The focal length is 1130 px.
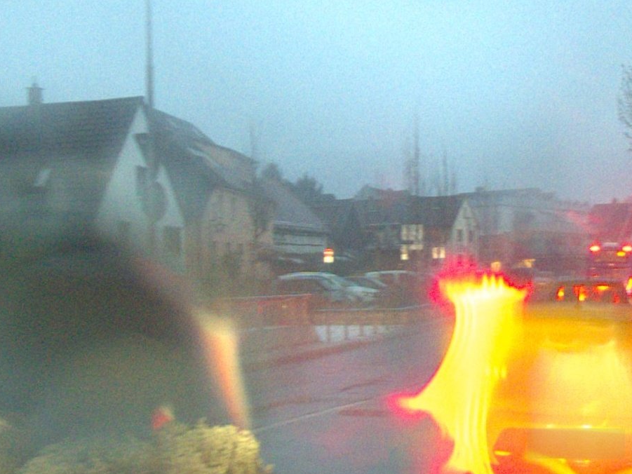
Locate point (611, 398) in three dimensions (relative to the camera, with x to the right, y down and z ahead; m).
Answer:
(2.15, 1.12, 8.15)

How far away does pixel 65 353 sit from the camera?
8.26 metres

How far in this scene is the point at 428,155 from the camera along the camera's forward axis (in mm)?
42193

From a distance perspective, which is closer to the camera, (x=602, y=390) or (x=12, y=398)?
(x=602, y=390)

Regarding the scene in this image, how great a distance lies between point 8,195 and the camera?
49760 mm

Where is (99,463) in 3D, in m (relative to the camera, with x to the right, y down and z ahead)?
(-1.45, 1.45, 7.59)

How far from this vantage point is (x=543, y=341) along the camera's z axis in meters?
8.37

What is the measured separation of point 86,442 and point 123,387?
1.98 feet

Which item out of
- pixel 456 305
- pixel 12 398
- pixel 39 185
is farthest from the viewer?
pixel 39 185

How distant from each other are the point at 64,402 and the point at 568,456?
12.1 feet

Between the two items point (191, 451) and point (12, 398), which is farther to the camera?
point (12, 398)

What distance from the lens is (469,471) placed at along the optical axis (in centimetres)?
840

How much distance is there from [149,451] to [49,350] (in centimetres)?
212

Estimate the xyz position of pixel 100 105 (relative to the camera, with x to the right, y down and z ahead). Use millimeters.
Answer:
(-9749, -5671, 52041)

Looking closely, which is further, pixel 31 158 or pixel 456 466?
pixel 31 158

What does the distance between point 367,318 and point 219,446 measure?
88.7 ft

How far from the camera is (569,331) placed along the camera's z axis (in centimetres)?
856

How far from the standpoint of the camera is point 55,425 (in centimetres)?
804

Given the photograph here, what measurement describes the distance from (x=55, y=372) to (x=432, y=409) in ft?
22.2

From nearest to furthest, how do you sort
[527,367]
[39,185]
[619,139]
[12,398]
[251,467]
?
[251,467], [527,367], [12,398], [619,139], [39,185]

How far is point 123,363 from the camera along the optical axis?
8.27 metres

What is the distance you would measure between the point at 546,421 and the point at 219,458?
7.87ft

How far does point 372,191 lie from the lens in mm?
56103
